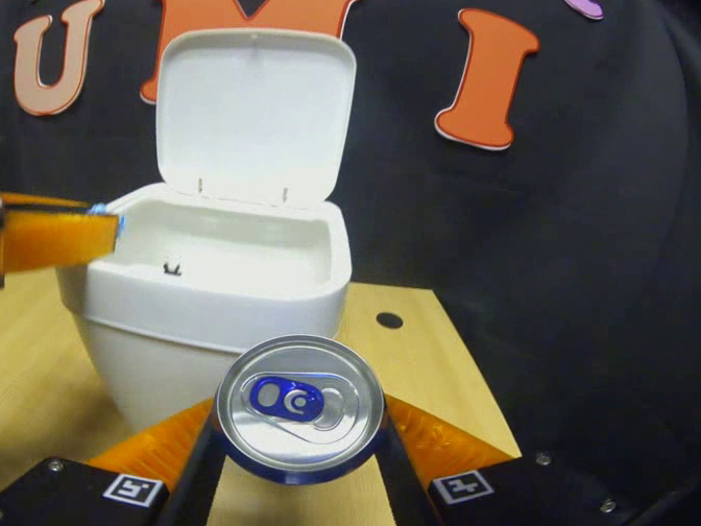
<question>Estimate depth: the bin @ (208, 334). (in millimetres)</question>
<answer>Depth: 174 millimetres.</answer>
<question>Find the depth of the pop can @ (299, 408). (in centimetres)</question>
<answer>10.9 centimetres.</answer>
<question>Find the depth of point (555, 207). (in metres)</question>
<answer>The camera is 0.587 metres from point (555, 207).</answer>
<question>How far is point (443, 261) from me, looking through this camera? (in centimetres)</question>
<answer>It's 66.7 centimetres away.</answer>
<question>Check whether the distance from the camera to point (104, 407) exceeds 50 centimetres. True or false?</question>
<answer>false</answer>
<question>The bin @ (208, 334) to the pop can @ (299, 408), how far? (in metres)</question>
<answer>Straight line: 0.092 metres.</answer>
